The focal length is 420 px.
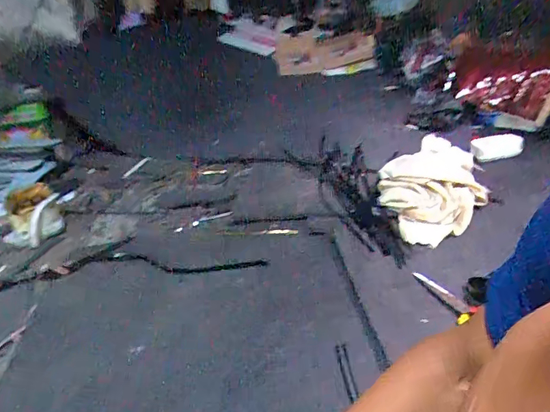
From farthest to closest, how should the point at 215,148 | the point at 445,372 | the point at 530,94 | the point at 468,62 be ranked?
1. the point at 468,62
2. the point at 530,94
3. the point at 215,148
4. the point at 445,372

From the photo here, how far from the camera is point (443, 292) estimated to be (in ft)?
2.683

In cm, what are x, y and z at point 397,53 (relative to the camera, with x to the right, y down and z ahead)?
(41.4, -51.5, 141.8)

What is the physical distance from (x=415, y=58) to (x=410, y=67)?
2.33 inches

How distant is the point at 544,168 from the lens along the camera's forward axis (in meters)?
1.165

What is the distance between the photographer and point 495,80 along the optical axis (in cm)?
127.7

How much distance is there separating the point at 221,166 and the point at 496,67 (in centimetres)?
90.0

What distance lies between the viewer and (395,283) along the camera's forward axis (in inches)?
33.21

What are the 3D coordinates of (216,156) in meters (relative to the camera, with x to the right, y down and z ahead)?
(-0.133, -0.114, 0.965)

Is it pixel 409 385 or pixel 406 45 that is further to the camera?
pixel 406 45

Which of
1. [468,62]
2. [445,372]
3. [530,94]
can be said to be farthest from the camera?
[468,62]

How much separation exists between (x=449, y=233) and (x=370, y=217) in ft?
0.575

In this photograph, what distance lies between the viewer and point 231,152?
936mm

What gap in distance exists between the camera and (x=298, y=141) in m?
1.050

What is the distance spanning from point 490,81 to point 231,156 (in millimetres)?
877

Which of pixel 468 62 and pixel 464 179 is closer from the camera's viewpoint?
pixel 464 179

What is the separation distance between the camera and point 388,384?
1.402ft

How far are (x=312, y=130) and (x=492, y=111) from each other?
635 millimetres

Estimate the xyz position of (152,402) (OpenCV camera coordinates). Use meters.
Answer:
(-0.213, 0.340, 0.730)

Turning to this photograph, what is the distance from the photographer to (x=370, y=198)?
1.015 m

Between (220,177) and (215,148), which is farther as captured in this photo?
(220,177)

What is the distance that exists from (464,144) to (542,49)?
35.6cm

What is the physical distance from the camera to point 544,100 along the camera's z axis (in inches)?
46.28
